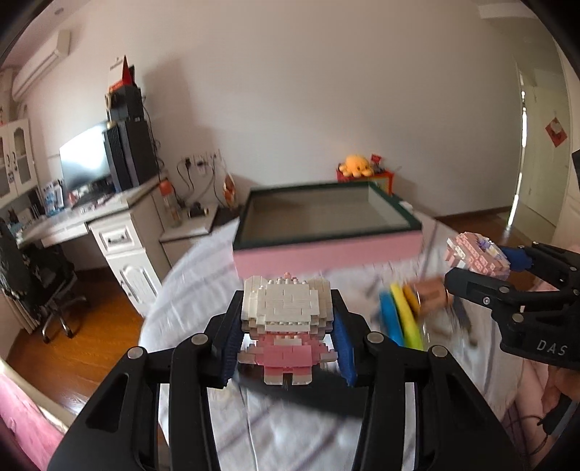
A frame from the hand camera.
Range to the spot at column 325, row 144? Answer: Approximately 132.1 cm.
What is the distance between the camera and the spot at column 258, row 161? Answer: Roughly 132.4 cm.
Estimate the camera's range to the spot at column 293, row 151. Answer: Its depth is about 132.3 cm.
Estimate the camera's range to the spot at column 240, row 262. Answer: 30.3 cm or so.
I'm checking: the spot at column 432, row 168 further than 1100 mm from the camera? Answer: yes
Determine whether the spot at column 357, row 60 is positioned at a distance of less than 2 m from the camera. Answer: yes
